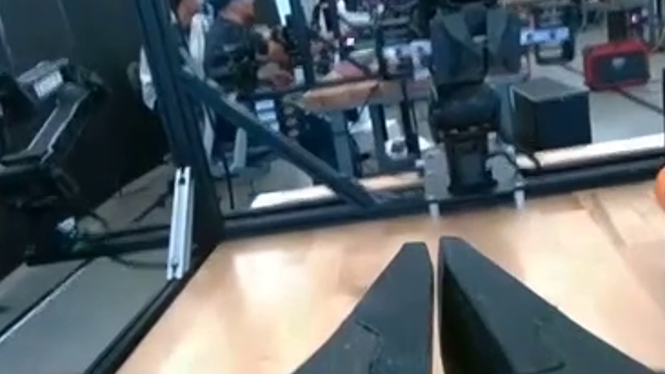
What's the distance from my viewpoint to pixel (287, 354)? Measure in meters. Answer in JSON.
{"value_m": 0.504}

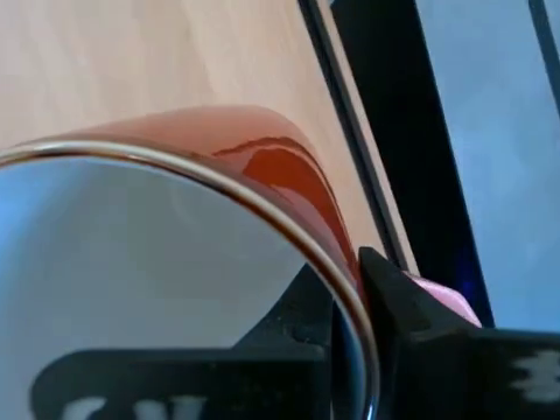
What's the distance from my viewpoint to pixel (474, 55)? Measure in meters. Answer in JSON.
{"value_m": 1.208}

